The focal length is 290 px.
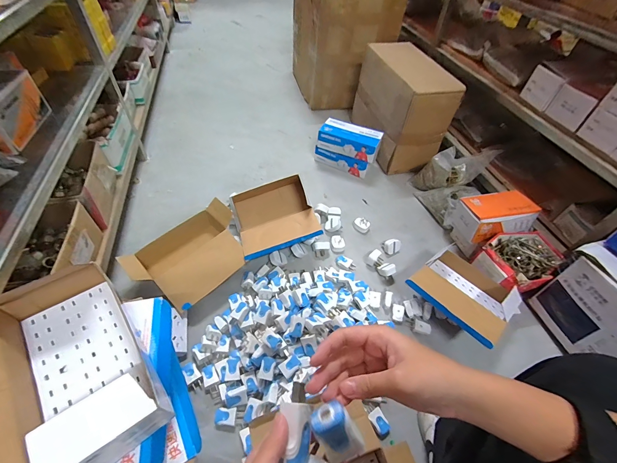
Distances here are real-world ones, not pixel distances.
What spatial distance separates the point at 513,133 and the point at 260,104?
109.2 cm

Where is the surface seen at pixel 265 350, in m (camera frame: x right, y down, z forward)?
(-0.094, 0.258, 0.636)

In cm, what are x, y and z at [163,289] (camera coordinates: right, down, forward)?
(-34.9, 13.9, 70.2)

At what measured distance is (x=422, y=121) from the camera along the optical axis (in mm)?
972

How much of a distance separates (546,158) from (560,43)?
1.139 feet

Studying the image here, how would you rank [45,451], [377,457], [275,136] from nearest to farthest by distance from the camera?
[45,451]
[377,457]
[275,136]

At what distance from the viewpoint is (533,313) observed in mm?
771

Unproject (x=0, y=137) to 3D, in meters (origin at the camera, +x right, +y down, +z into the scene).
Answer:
(-0.564, -0.173, 0.536)

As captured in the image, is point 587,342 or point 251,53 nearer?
point 587,342

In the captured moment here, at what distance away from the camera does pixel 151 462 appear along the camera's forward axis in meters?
0.331

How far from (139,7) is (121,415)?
153.1 centimetres

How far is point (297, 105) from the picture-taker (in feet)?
4.741

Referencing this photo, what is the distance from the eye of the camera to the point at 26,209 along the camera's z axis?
0.483 meters

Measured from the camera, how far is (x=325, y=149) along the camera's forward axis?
1.112 m

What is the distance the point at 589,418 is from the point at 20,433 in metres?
0.494

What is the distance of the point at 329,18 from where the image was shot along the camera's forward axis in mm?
1075

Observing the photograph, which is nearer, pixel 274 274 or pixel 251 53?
pixel 274 274

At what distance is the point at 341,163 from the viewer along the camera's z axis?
3.678ft

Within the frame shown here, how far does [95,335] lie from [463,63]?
48.69 inches

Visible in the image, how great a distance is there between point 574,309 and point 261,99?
1.458 m

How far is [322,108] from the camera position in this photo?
1385 millimetres

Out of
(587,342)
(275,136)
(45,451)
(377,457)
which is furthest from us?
(275,136)
